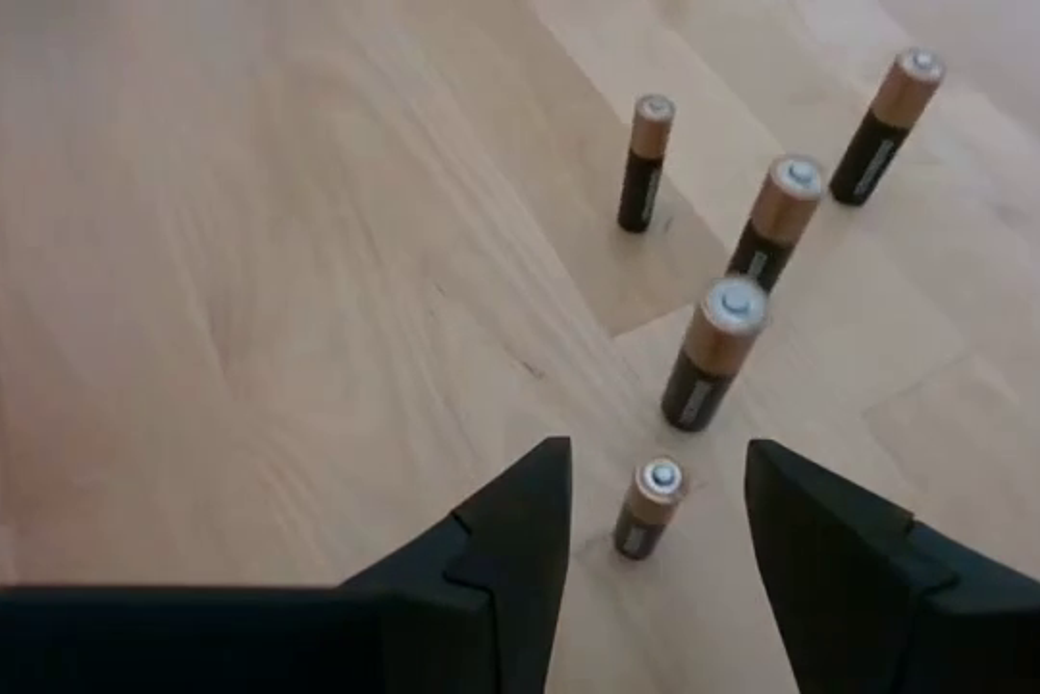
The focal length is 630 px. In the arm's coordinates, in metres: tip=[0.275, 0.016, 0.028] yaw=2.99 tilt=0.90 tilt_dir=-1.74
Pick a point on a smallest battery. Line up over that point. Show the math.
Smallest battery: at (659, 484)
Going straight down, the gripper lands at: (667, 459)
Offset right in the image ~ -0.001 m
Offset up in the image ~ -0.005 m
Image right, in the arm's axes = (cos(yaw), sin(yaw)) = (cos(2.99), sin(2.99)) = (-0.989, 0.151)
Image up, in the arm's axes = (-sin(yaw), cos(yaw)) = (-0.151, -0.989)
Move = offset right * image right + offset up * image up = -0.001 * (-0.989, 0.151) + (-0.005) * (-0.151, -0.989) = (0.002, 0.005) m
Goal = tip + move = (0.275, 0.016) + (0.002, 0.005) = (0.277, 0.021) m
Length of the move = sqrt(0.002**2 + 0.005**2) = 0.005 m
Lined up already (within 0.02 m)? 0.005 < 0.02, so yes
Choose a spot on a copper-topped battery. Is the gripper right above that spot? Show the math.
Copper-topped battery: at (915, 74)
Going straight down, the gripper lands at: (667, 459)
Offset right in the image ~ 0.069 m
Offset up in the image ~ 0.105 m
Image right, in the arm's axes = (cos(yaw), sin(yaw)) = (cos(2.99), sin(2.99)) = (-0.989, 0.151)
Image up, in the arm's axes = (-sin(yaw), cos(yaw)) = (-0.151, -0.989)
Move = offset right * image right + offset up * image up = 0.069 * (-0.989, 0.151) + 0.105 * (-0.151, -0.989) = (-0.084, -0.093) m
Goal = tip + move = (0.275, 0.016) + (-0.084, -0.093) = (0.191, -0.077) m
Length of the move = sqrt((-0.084)**2 + (-0.093)**2) = 0.125 m
Lined up (within 0.02 m)? 0.125 >= 0.02, so no
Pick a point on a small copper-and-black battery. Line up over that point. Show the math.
Small copper-and-black battery: at (653, 106)
Going straight down, the gripper lands at: (667, 459)
Offset right in the image ~ 0.001 m
Offset up in the image ~ 0.088 m
Image right, in the arm's axes = (cos(yaw), sin(yaw)) = (cos(2.99), sin(2.99)) = (-0.989, 0.151)
Image up, in the arm's axes = (-sin(yaw), cos(yaw)) = (-0.151, -0.989)
Move = offset right * image right + offset up * image up = 0.001 * (-0.989, 0.151) + 0.088 * (-0.151, -0.989) = (-0.014, -0.087) m
Goal = tip + move = (0.275, 0.016) + (-0.014, -0.087) = (0.261, -0.071) m
Length of the move = sqrt((-0.014)**2 + (-0.087)**2) = 0.088 m
Lined up already (within 0.02 m)? 0.088 >= 0.02, so no
